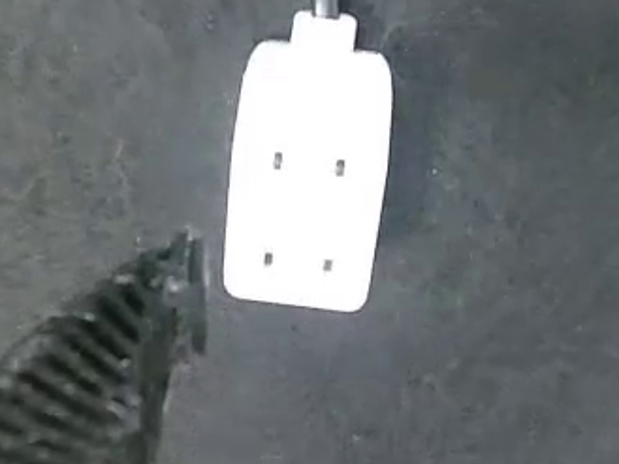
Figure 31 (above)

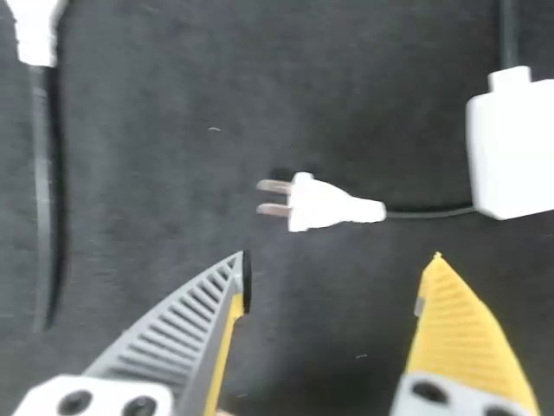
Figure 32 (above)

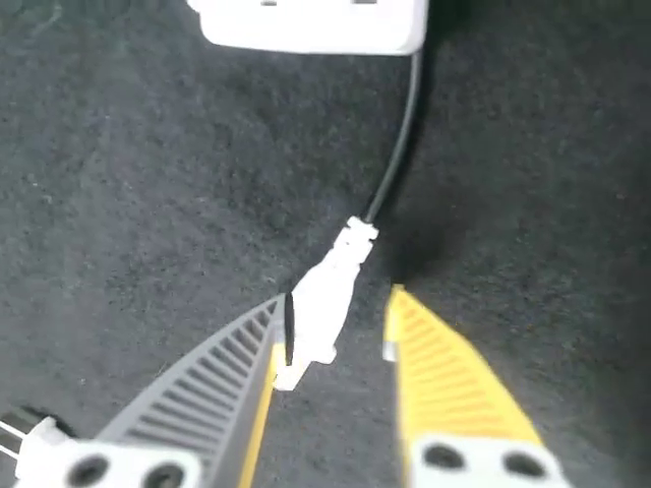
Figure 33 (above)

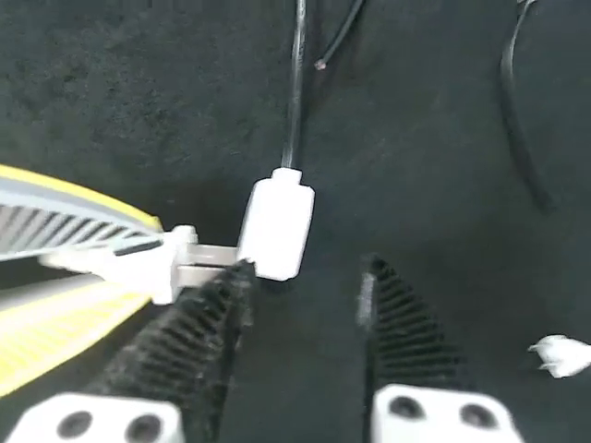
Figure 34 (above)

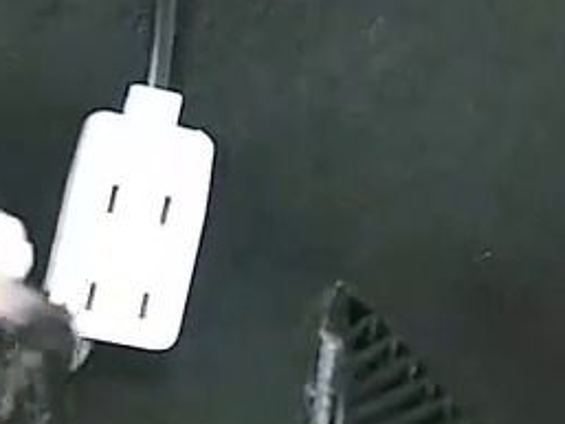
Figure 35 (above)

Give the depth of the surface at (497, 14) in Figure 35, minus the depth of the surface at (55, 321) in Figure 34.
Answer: 0.126 meters
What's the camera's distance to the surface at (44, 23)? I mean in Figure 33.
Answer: about 0.144 meters
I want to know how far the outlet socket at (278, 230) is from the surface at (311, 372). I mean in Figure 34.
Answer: about 0.095 meters
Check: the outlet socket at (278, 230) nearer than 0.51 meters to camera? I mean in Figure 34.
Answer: yes
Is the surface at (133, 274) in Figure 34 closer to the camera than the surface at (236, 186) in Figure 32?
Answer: yes
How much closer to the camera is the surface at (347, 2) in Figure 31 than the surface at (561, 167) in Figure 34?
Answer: 0.088 meters
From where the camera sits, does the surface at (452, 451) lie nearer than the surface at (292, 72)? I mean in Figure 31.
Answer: no
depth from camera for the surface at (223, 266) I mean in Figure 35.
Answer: about 0.239 meters
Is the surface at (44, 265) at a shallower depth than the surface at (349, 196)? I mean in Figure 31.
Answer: no
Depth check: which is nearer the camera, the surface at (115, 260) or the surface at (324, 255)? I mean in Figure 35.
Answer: the surface at (115, 260)
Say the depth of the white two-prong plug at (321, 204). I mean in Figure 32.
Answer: about 0.167 meters
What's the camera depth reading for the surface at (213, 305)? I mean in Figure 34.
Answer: about 0.103 meters
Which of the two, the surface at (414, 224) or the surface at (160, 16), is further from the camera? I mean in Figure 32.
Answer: the surface at (414, 224)
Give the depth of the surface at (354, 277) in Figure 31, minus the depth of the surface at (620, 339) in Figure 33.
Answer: 0.045 meters
